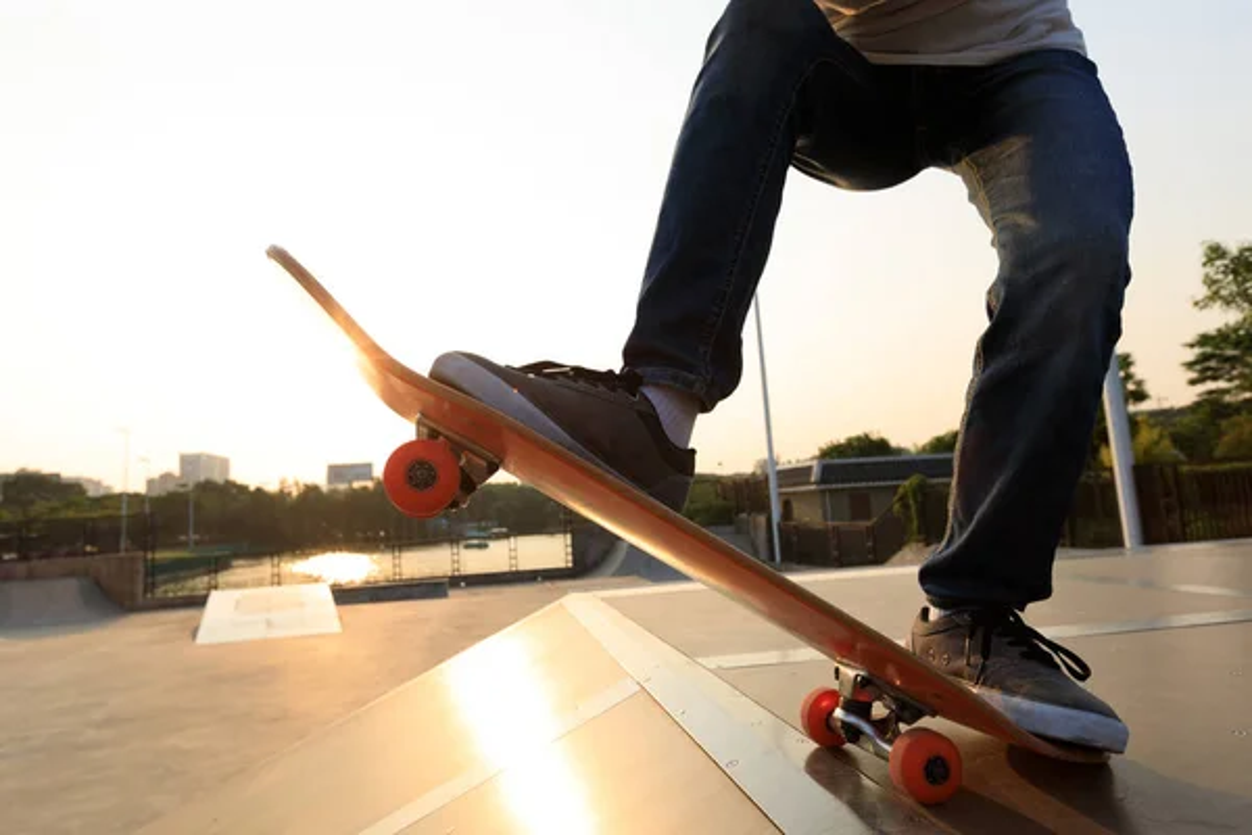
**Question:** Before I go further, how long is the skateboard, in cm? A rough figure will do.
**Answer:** 76

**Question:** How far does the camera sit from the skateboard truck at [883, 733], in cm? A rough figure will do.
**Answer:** 86

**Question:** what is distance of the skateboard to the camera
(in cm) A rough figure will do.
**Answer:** 80

